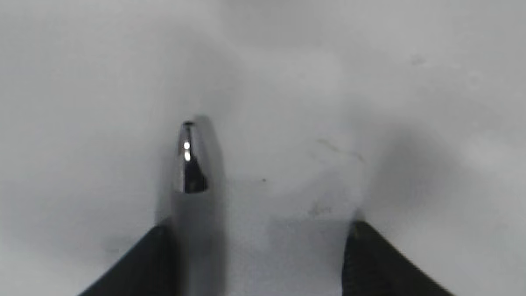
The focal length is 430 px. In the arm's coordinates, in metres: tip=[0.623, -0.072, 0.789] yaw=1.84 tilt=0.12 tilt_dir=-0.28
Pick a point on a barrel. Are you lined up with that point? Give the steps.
Barrel: pixel (195, 244)
Spot straight below the gripper: (256, 238)
Error right in the image ≈ -0.015 m
Error up in the image ≈ 0.005 m
Image right, in the arm's axes = (cos(yaw), sin(yaw)) = (cos(1.84), sin(1.84)) = (-0.266, 0.964)
Image up, in the arm's axes = (-sin(yaw), cos(yaw)) = (-0.964, -0.266)
Move = error right × image right + error up × image up = -0.015 × (-0.266, 0.964) + 0.005 × (-0.964, -0.266) = (-0.001, -0.016) m
Target = tip + move = (0.623, -0.072) + (-0.001, -0.016) = (0.622, -0.088) m
Length of the move = √((-0.001)² + (-0.016)²) = 0.016 m
Lined up (within 0.02 m)? 0.016 < 0.02, so yes
